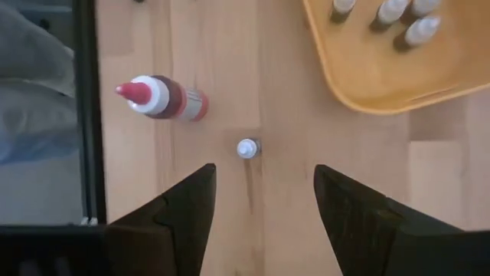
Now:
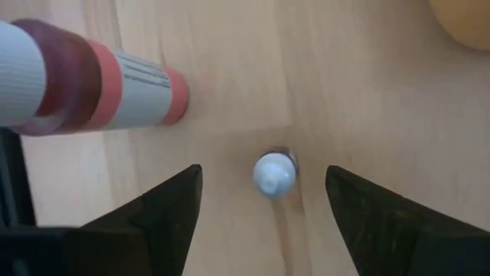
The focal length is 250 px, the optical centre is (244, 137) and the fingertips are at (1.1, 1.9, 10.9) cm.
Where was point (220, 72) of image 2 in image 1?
[226, 95]
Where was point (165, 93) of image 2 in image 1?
[198, 104]
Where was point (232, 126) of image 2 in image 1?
[229, 124]
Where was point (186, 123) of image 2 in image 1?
[205, 120]
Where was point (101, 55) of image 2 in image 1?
[182, 90]
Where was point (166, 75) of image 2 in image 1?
[199, 95]
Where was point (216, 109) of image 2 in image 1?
[222, 114]
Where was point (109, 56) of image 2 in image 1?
[183, 90]
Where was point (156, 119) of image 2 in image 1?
[193, 117]
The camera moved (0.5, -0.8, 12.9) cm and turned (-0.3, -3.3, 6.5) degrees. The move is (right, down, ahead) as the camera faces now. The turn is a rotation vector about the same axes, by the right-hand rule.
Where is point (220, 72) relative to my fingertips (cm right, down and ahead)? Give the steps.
Match in image 1: (226, 95)
Lens distortion: small
Without the rotation = (226, 95) rotated by (0.3, 3.3, -6.5) degrees = (236, 95)
Parallax in y = 95 - 72 = 23 px
Pixels from centre = 95 - 137 = -42 px
Depth = (focal length · move down - pixels from centre · move ahead) / parallax = (250 · (-0.8) - (-42) · 12.9) / 23 = (-200 - (-541.8)) / 23 = 341.8 / 23 = 14.9 cm
Right of the camera = (x - centre x) · depth / focal length = (220 - 244) · 14.9 / 250 = -1.4 cm
Down from the camera = (y - centre y) · depth / focal length = (72 - 137) · 14.9 / 250 = -3.9 cm
From the fingertips = (right, down, depth) - fingertips = (-1.4, -3.9, 14.9) - (1.1, 1.9, 10.9) = (-2.5, -5.8, 4.0) cm
Between the fingers? no
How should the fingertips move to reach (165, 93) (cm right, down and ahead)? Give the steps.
Match in image 1: (198, 104)
Lens distortion: small
Without the rotation = (198, 104) rotated by (0.3, 3.3, -6.5) degrees = (209, 108)
Parallax in x = 209 - 165 = 44 px
Pixels from centre = 209 - 244 = -35 px
Depth = (focal length · move right - pixels from centre · move ahead) / parallax = (250 · 0.5 - (-35) · 12.9) / 44 = (125 - (-451.5)) / 44 = 576.5 / 44 = 13.1 cm
Right of the camera = (x - centre x) · depth / focal length = (165 - 244) · 13.1 / 250 = -4.1 cm
Down from the camera = (y - centre y) · depth / focal length = (93 - 137) · 13.1 / 250 = -2.3 cm
From the fingertips = (right, down, depth) - fingertips = (-4.1, -2.3, 13.1) - (1.1, 1.9, 10.9) = (-5.2, -4.2, 2.2) cm
Between the fingers? no
